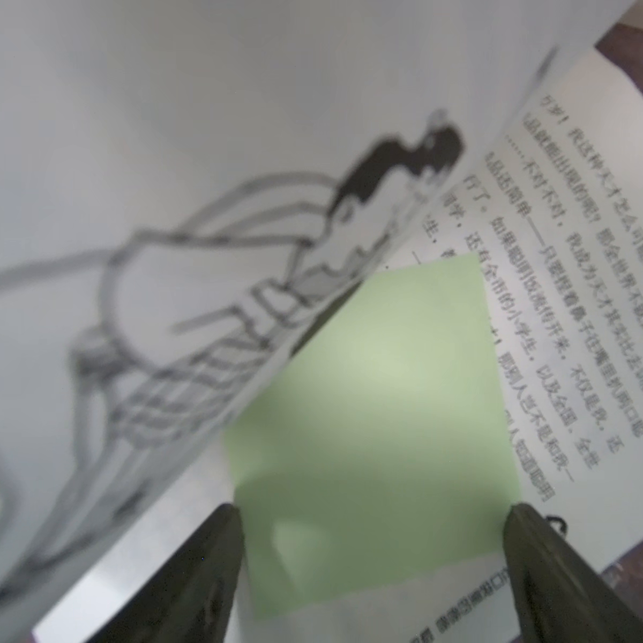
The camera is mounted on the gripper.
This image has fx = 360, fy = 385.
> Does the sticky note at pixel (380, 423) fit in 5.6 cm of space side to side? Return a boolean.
false
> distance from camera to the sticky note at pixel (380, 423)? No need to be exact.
It's 10 cm away.
